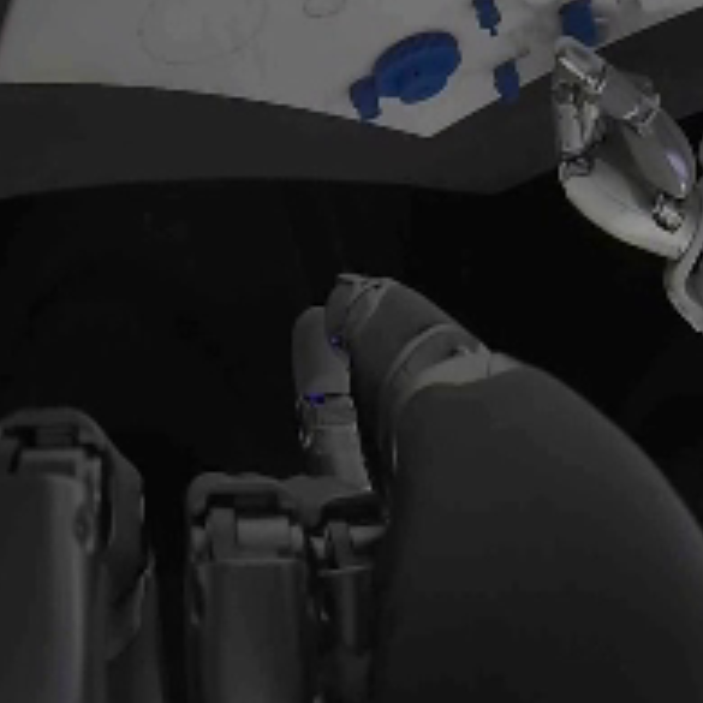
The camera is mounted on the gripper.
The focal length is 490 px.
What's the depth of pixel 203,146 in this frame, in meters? It's roughly 0.347 meters from the lens.
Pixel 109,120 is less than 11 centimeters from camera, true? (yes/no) no
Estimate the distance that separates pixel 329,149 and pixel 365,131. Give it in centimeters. About 3.6 centimeters apart.
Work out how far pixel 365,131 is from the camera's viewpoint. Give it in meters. I'd estimate 0.434 meters.
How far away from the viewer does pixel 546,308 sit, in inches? Close to 41.7 inches.
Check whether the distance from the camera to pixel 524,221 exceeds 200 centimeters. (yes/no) no
